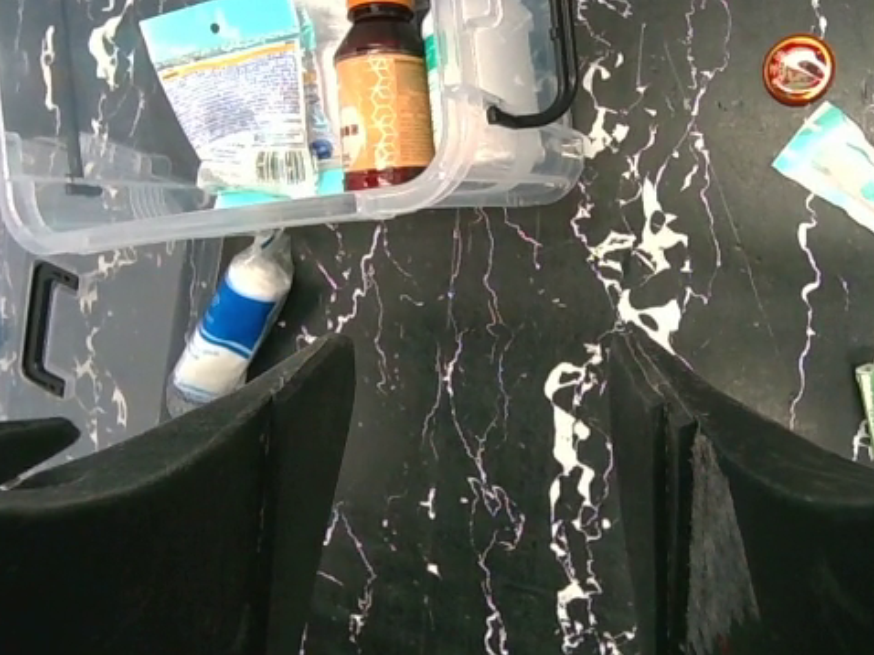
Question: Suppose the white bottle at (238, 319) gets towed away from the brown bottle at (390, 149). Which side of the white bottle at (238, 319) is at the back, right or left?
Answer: right

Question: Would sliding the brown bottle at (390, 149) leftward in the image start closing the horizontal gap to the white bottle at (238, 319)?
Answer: yes

